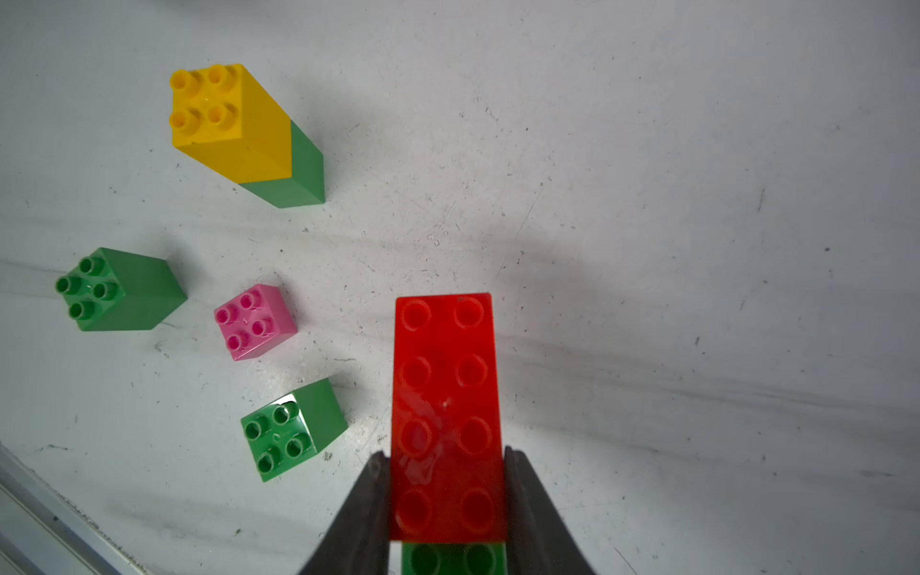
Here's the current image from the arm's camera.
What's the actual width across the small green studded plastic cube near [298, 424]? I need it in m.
Looks like 0.031 meters.

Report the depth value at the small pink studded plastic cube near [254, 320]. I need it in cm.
Approximately 18.1 centimeters.

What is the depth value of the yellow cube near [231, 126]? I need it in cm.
I'd say 13.6 centimeters.

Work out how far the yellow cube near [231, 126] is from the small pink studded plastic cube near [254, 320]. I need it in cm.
My estimate is 9.4 centimeters.

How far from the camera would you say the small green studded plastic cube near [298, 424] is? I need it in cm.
The small green studded plastic cube near [298, 424] sits about 15.9 centimeters away.

